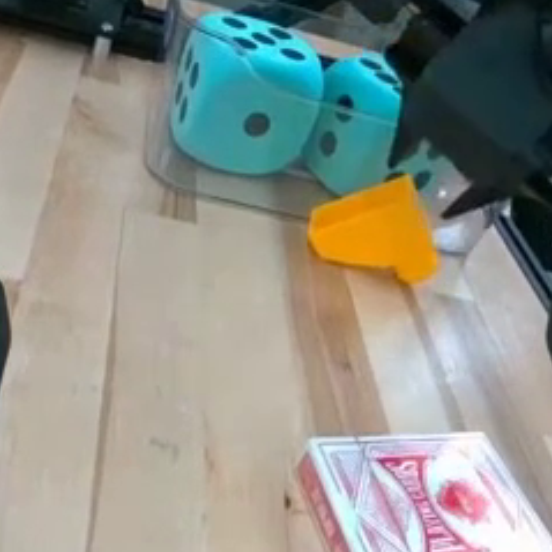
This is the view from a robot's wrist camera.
Input: Is the toy at (248,86) nearer to the camera than the white-and-red card box, or the other way round?
Output: The white-and-red card box
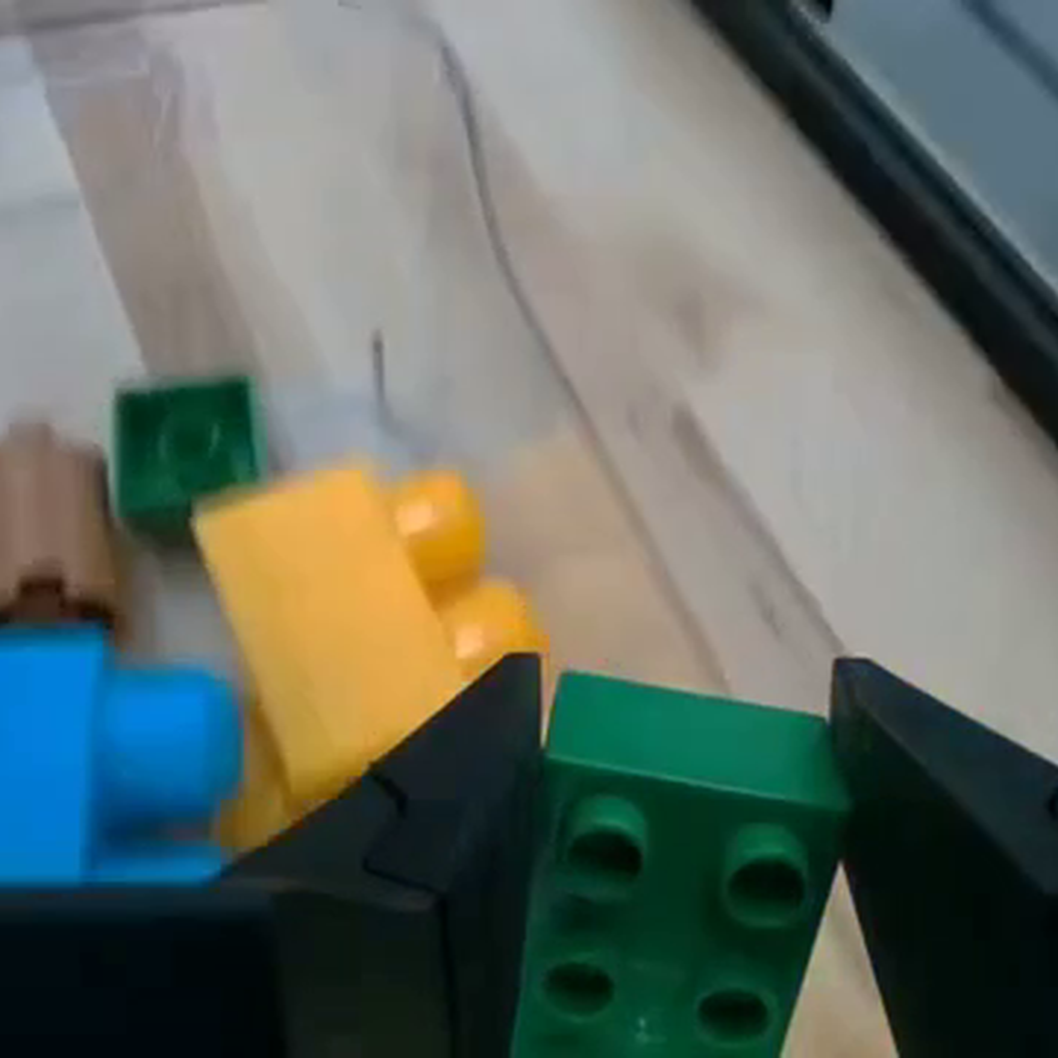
Input: Is the small green brick at (189,436) nearer to the camera than the large blue studded plastic brick at (24,762), or the other way round?
Output: The large blue studded plastic brick
